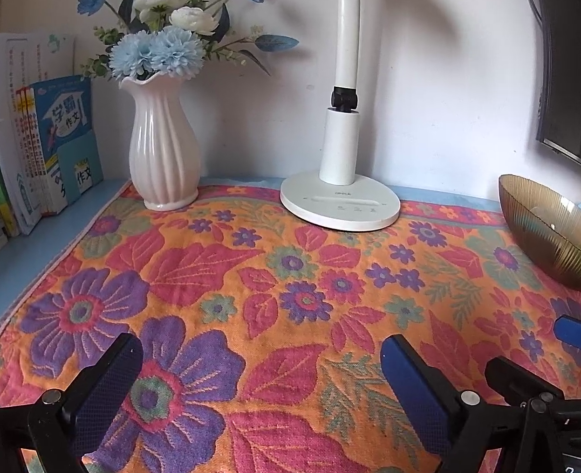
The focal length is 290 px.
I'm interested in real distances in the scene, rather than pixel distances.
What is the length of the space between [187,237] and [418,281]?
0.225 meters

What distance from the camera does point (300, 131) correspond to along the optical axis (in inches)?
16.99

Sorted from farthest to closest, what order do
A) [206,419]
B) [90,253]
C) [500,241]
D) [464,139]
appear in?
[464,139]
[500,241]
[90,253]
[206,419]

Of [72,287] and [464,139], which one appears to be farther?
[464,139]

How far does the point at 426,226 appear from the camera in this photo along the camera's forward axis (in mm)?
338

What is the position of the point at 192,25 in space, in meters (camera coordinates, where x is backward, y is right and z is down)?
(-0.229, -0.094, -0.224)

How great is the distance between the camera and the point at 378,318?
20.4cm

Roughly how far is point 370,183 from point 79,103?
1.595ft

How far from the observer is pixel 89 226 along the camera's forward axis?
0.276 metres

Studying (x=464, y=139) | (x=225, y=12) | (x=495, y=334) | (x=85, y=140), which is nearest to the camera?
(x=495, y=334)

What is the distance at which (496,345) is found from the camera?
6.98 inches

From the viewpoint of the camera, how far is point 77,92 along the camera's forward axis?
32.9cm

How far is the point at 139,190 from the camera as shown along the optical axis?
316mm

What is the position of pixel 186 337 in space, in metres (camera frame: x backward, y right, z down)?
(-0.174, -0.069, 0.068)

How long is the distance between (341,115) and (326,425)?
327 millimetres

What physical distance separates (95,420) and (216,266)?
192mm

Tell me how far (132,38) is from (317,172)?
1.004ft

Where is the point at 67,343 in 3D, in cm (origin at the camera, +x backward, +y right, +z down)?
(-14.7, -15.6, 7.4)

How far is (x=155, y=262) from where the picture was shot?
235mm

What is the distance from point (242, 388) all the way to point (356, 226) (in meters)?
0.210

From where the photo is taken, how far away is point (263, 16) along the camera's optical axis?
334 mm

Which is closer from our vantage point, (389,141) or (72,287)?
(72,287)

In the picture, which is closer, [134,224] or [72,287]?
[72,287]
